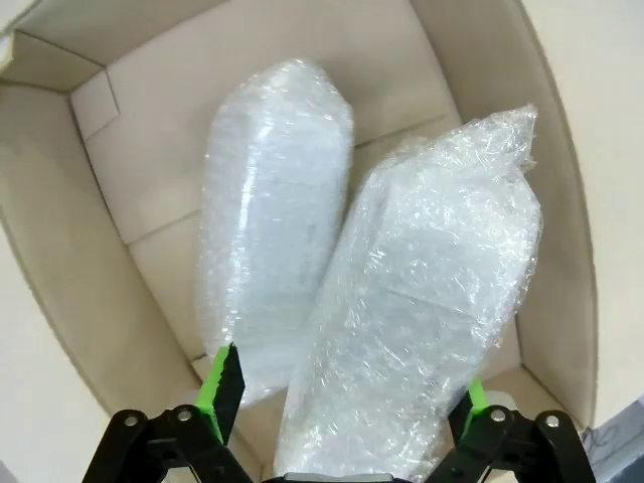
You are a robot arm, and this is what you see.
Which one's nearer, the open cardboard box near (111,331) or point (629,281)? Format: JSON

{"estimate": "point (629,281)"}

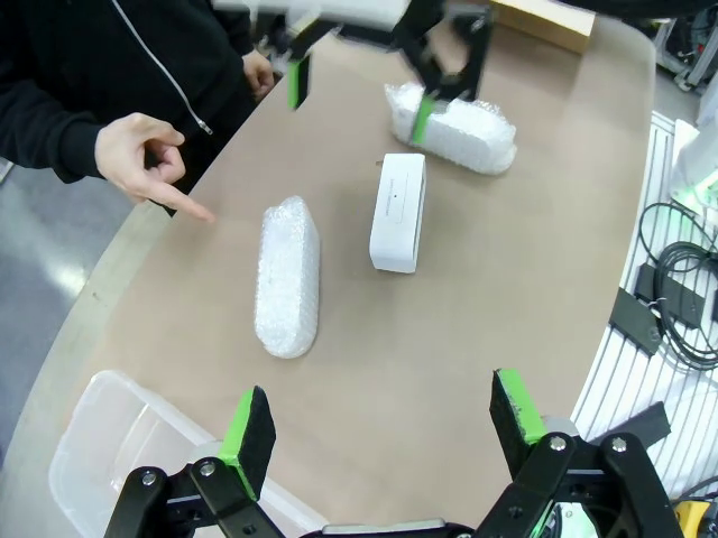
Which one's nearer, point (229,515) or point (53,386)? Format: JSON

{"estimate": "point (229,515)"}

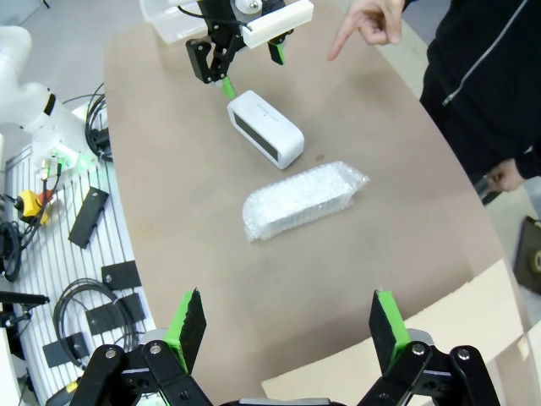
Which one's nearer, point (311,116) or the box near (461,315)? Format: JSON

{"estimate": "box near (461,315)"}

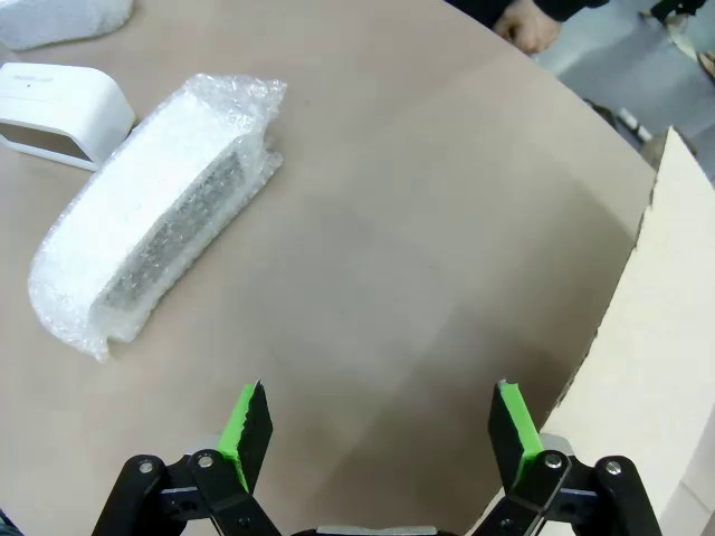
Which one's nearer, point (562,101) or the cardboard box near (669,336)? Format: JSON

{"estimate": "cardboard box near (669,336)"}

